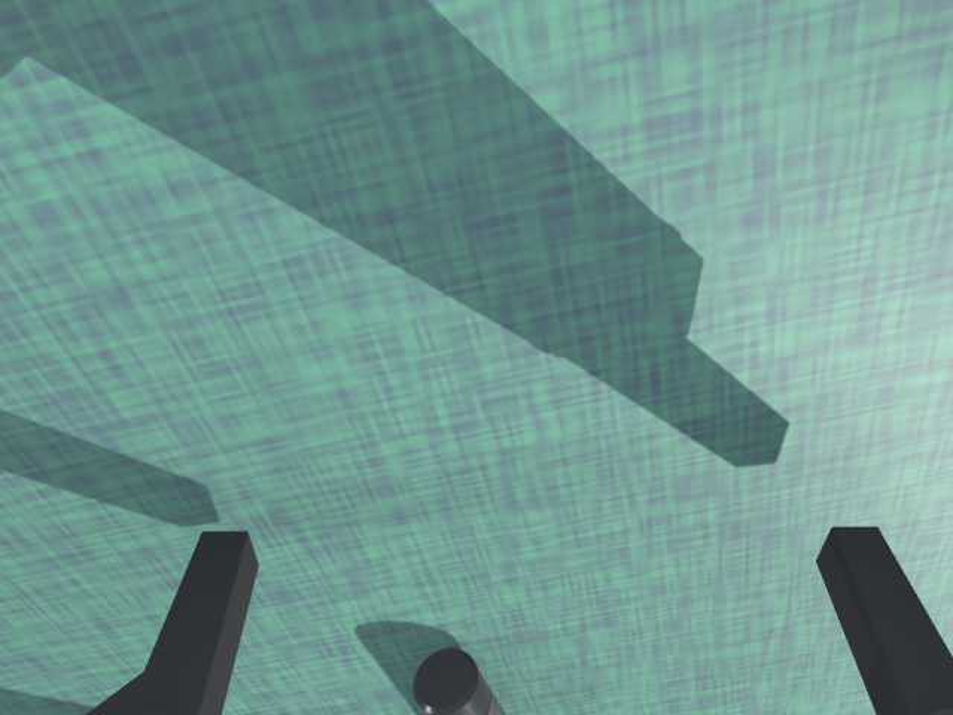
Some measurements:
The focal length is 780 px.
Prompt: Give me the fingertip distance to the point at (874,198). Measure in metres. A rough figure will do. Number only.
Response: 0.08

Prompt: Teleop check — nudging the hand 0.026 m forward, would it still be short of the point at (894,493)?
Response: no

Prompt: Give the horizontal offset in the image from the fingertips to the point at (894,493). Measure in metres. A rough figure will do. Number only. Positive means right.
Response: 0.07

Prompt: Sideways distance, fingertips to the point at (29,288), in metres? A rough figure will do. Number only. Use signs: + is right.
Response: -0.07

